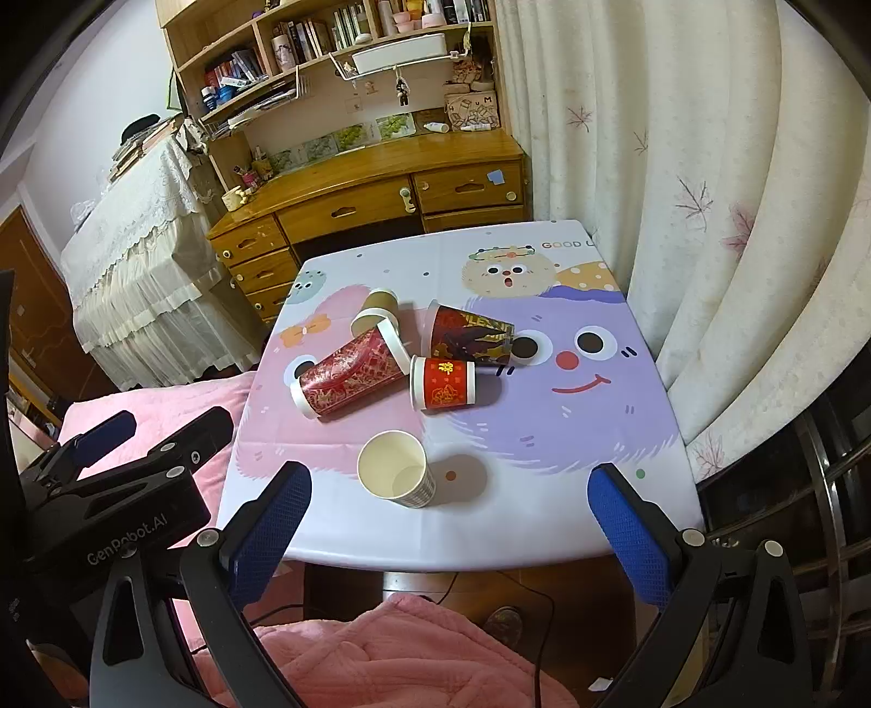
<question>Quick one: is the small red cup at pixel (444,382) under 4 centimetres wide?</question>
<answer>no</answer>
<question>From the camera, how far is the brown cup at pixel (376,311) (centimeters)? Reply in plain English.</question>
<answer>The picture puts the brown cup at pixel (376,311) at a depth of 57.4 centimetres.</answer>
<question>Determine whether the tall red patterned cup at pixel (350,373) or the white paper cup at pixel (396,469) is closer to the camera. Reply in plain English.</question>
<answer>Of the tall red patterned cup at pixel (350,373) and the white paper cup at pixel (396,469), the lower depth value goes to the white paper cup.</answer>
